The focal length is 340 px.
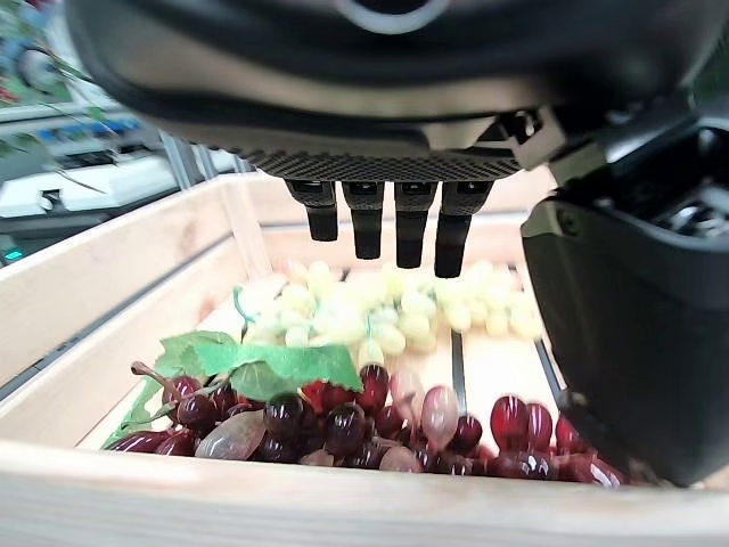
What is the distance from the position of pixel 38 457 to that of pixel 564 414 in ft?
0.398

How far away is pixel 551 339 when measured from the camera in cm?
7.6

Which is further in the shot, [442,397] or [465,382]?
[465,382]

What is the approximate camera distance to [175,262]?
1.026 ft

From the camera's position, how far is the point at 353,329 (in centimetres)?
24.6

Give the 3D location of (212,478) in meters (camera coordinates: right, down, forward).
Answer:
(-0.034, 0.039, 0.069)

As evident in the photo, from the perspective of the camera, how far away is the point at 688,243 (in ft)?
0.146

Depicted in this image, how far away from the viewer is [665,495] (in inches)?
2.54

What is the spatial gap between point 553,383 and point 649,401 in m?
0.188

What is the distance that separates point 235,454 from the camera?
0.135m

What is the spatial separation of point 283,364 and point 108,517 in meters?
0.088

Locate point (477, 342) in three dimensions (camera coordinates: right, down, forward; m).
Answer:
(0.073, 0.045, 0.268)

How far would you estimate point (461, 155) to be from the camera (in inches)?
2.78

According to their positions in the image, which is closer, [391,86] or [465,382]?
[391,86]

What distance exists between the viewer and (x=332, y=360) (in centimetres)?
15.9

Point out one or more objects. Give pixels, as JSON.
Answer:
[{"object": "green leaf", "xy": [275, 364]}]

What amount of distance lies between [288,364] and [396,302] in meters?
0.128

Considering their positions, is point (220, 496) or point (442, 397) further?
point (442, 397)
